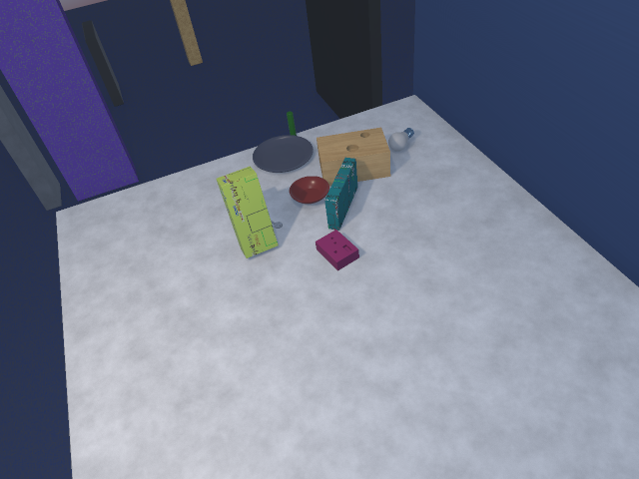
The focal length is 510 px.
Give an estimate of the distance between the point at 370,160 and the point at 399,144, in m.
0.128 metres
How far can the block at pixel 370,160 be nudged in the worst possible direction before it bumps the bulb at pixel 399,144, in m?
0.018 metres
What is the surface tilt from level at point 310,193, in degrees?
2°
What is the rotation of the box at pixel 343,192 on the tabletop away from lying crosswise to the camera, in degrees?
71°
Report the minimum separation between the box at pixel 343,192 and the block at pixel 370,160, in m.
0.011 metres
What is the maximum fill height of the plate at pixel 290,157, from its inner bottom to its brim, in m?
0.013 metres
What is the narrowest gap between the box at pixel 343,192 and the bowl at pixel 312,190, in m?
0.029 metres
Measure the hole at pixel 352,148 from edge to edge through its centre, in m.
0.031 metres
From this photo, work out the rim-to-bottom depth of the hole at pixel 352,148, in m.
0.013 metres
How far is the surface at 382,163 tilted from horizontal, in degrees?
90°
